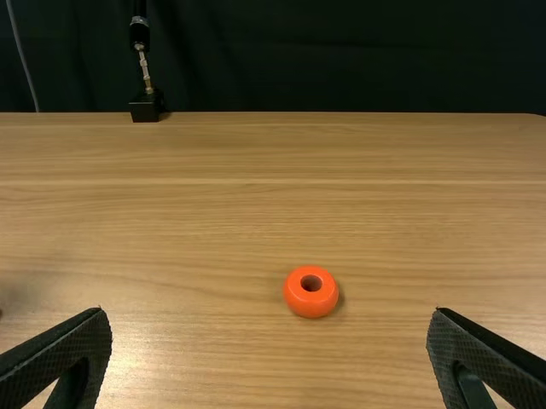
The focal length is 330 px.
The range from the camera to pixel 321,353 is 24 centimetres.
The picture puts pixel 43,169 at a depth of 45 centimetres.
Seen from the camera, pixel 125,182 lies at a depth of 42 centimetres.
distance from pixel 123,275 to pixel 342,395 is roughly 21 centimetres
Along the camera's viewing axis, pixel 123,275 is 30 centimetres out.
